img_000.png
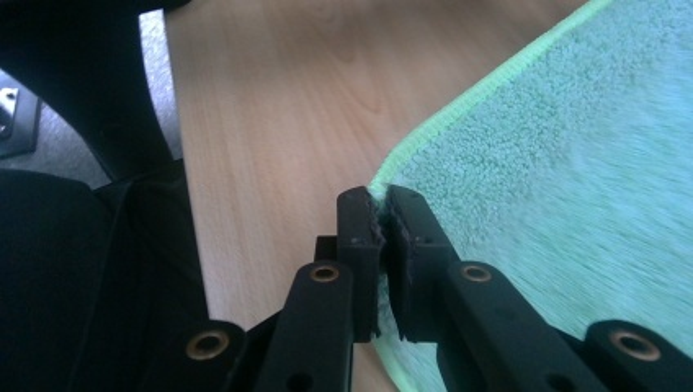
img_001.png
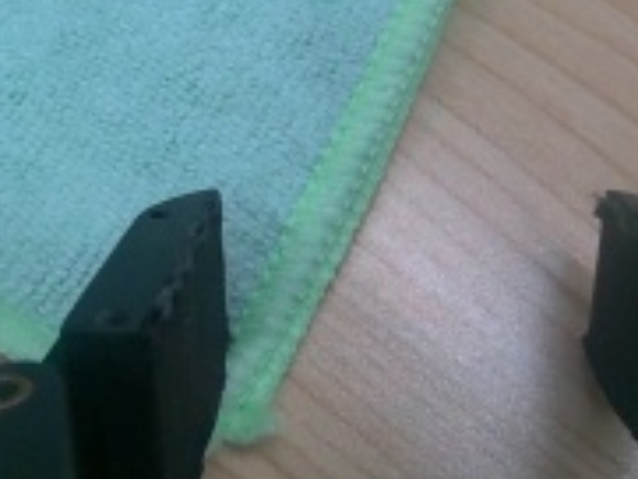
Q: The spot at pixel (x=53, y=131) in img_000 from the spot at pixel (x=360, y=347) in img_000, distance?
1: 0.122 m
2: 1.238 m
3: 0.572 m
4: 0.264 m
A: 2
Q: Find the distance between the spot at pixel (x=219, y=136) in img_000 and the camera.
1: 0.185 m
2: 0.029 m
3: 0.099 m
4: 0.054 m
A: 1
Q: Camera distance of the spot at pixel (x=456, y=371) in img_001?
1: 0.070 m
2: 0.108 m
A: 2
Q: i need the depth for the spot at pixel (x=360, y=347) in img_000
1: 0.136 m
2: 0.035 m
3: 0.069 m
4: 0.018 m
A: 1
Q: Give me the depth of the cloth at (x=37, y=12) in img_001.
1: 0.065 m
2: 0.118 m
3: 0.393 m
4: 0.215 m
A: 2
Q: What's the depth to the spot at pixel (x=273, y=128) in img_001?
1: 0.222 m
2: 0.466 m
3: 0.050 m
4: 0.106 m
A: 4
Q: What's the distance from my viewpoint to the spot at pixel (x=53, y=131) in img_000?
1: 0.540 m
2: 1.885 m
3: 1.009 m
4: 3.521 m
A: 3
